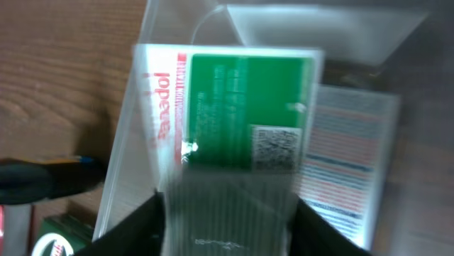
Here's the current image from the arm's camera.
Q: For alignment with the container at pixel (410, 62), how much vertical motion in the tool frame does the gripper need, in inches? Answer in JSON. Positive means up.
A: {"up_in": 1.9}
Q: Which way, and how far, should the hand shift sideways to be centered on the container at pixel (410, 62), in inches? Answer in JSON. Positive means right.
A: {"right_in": 4.8}
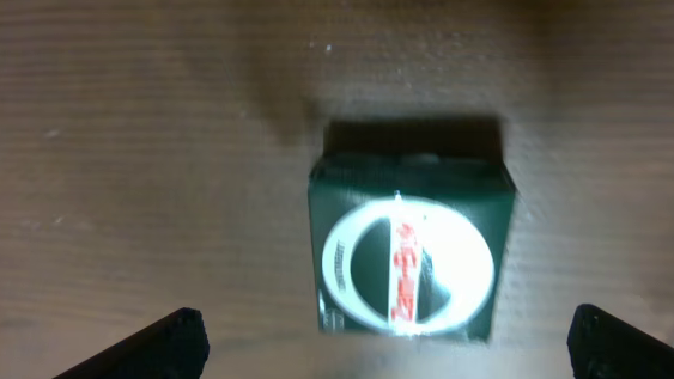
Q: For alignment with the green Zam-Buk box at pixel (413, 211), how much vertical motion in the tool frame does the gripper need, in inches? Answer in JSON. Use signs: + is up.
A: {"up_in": 0.6}
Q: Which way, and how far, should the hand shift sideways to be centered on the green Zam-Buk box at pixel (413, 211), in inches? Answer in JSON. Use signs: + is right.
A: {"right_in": 0.4}
